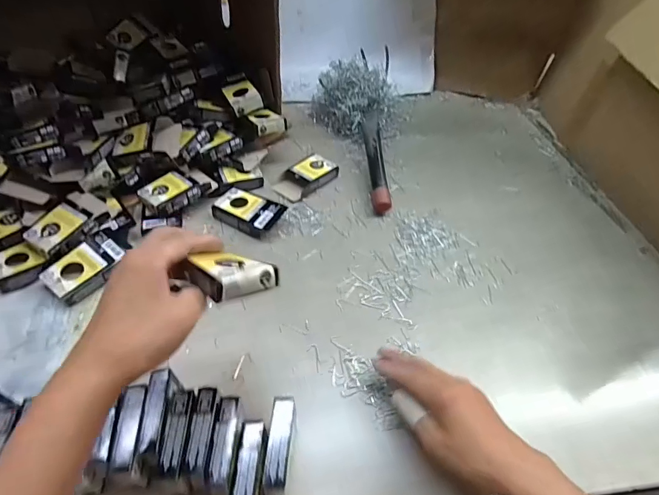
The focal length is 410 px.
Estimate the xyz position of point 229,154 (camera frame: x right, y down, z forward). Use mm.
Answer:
(-154, -142, 616)

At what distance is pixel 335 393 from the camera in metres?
0.42

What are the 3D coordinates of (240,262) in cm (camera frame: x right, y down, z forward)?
(-7.0, 1.2, 31.1)

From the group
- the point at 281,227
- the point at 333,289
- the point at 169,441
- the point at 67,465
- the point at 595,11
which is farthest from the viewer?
the point at 595,11

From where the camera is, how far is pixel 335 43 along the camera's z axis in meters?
0.89

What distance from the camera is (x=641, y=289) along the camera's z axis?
21.62 inches

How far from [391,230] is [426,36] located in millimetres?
506

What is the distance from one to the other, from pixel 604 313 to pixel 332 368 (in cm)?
35.2

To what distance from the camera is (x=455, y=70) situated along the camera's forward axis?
0.89m

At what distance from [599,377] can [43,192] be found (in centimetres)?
72.5

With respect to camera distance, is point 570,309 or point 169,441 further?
point 570,309

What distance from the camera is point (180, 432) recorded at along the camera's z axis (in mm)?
332

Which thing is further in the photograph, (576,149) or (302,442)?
(576,149)

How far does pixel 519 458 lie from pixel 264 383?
23.9 centimetres

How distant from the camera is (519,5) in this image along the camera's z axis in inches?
30.93

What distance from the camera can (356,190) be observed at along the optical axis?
64.6 cm

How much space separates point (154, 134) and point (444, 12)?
2.047 ft

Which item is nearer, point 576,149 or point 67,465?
point 67,465

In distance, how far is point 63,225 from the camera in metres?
0.50

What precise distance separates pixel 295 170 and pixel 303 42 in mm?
404

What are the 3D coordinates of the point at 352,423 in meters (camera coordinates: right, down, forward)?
(0.021, 0.174, 0.403)

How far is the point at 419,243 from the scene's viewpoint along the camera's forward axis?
57.4 cm

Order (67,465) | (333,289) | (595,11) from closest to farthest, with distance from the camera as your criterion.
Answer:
1. (67,465)
2. (333,289)
3. (595,11)
